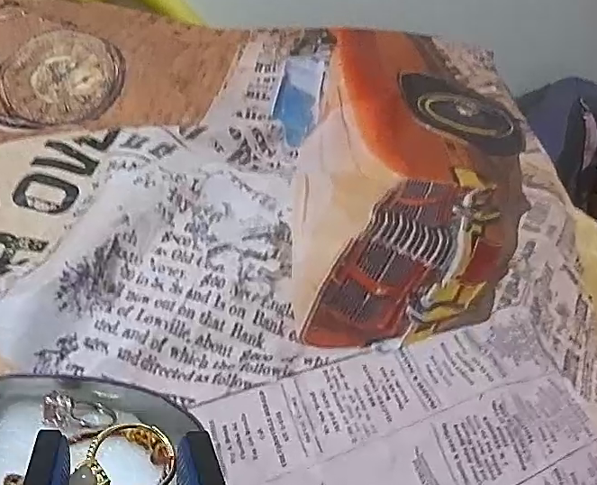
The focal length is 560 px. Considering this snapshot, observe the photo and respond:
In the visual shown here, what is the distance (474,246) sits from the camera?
36.7 centimetres

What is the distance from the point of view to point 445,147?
1.752 ft

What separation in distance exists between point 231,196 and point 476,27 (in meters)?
1.25

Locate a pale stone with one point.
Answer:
(91, 483)

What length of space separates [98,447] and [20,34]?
500 mm

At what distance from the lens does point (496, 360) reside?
0.888 ft

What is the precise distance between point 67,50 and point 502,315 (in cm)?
47.9

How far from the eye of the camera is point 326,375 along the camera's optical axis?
25.4 cm

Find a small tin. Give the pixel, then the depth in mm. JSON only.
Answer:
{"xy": [34, 385], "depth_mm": 203}

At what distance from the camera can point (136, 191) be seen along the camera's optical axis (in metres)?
0.30

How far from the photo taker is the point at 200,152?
38.5cm

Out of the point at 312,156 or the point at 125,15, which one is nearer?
the point at 312,156

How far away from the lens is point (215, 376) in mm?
252

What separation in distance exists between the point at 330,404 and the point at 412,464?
4.7 cm

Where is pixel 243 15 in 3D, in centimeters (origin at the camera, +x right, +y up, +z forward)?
(-10.3, 56.1, 130.6)

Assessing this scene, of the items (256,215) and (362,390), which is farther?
(256,215)

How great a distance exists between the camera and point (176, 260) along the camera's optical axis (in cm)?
29.1

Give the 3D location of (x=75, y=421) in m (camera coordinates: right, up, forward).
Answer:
(-0.086, -0.071, 0.198)

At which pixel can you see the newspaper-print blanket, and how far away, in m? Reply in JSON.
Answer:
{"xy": [448, 484], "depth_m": 0.211}

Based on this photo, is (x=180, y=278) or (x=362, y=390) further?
(x=180, y=278)
